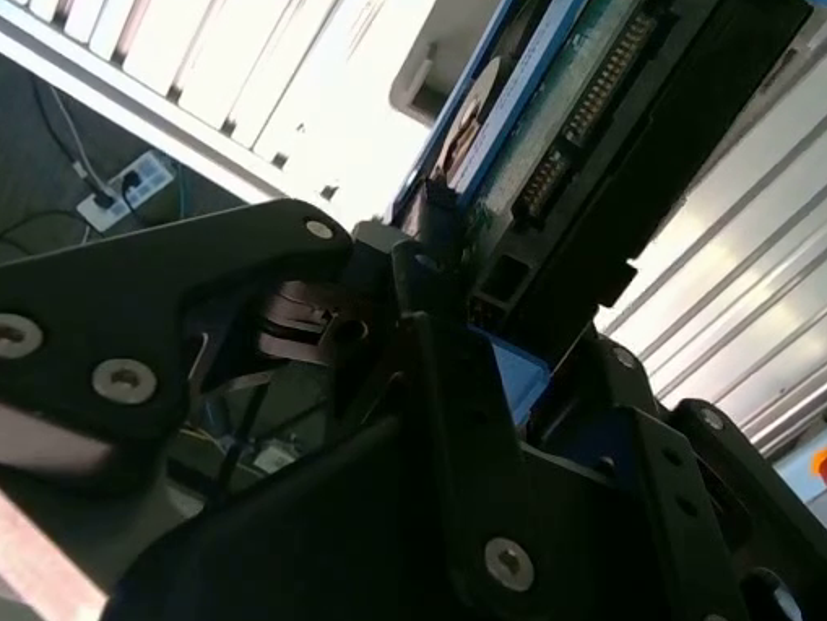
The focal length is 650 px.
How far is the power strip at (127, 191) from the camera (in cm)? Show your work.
True size: about 8.2 cm
Edges: (114, 175), (139, 207)
Apparent size = sqrt((139 - 114)^2 + (207 - 175)^2) = 41 px
Depth = focal length * true size / apparent size = 650 * 8.2 / 41 = 130.0 cm
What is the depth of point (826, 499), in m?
0.546
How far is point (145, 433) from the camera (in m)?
0.067
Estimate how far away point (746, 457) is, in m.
0.117
